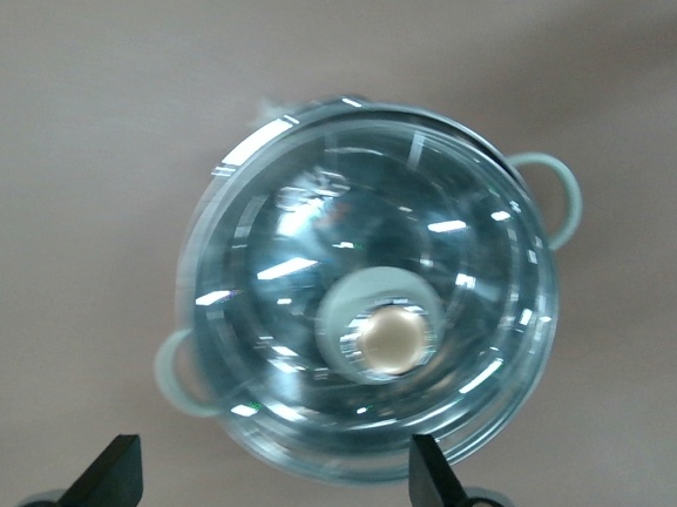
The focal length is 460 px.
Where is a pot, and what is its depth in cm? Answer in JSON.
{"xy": [372, 326], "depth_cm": 25.1}
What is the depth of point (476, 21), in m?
0.38
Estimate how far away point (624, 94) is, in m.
0.40
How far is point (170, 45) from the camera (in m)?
0.38
